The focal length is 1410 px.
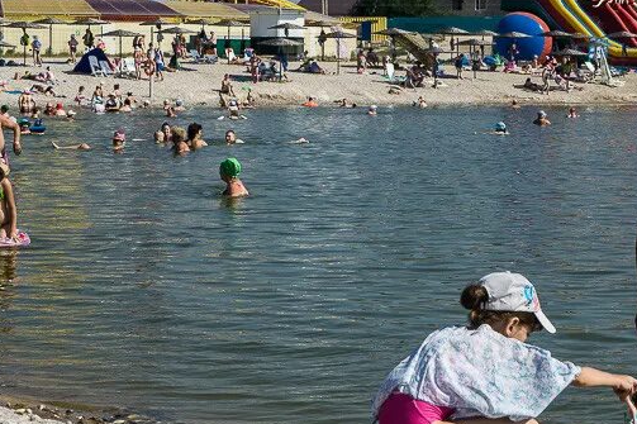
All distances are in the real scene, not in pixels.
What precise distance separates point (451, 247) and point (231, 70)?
40991 mm

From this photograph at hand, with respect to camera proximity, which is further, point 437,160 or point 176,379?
point 437,160

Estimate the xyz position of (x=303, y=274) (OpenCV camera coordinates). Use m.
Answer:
(-0.14, 0.58, 13.29)

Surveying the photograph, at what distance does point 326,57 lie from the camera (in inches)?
2505

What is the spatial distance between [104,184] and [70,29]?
36983 mm

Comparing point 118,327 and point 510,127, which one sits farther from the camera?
point 510,127

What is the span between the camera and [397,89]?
5499 centimetres

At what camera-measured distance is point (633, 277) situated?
1289cm

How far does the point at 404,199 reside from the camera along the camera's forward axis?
21.1m

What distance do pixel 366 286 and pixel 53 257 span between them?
338 cm

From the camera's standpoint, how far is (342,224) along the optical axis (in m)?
17.6

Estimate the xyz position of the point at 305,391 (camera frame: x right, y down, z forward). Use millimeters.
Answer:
(-74, 1085, 8574)

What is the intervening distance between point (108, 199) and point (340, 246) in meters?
5.68

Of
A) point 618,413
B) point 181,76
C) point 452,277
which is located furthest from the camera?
point 181,76

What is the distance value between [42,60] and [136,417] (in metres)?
48.1

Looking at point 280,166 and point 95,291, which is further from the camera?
point 280,166

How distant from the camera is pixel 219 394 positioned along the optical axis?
856cm

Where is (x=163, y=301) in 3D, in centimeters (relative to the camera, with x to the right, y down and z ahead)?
(-126, 73, 1169)

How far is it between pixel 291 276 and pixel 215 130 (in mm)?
24926

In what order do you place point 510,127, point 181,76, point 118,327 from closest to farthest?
1. point 118,327
2. point 510,127
3. point 181,76

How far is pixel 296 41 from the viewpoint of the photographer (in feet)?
200

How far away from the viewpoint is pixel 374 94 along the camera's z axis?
53.7 m

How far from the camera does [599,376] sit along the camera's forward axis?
492cm
